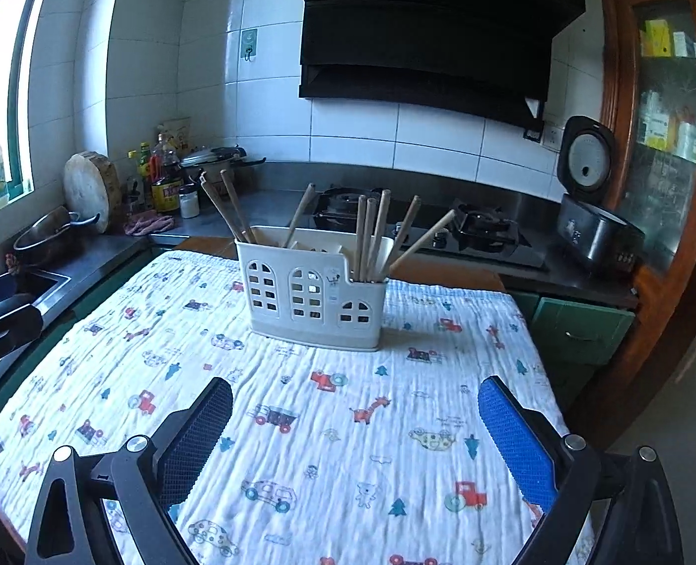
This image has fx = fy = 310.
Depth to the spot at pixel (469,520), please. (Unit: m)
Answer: 0.203 m.
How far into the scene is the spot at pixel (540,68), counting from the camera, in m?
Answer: 0.715 m.
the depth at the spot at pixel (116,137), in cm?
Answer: 78.9 cm.
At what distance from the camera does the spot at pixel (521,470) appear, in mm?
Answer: 68 mm.
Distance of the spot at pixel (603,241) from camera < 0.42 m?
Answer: No.
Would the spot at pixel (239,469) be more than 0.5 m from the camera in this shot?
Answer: No.
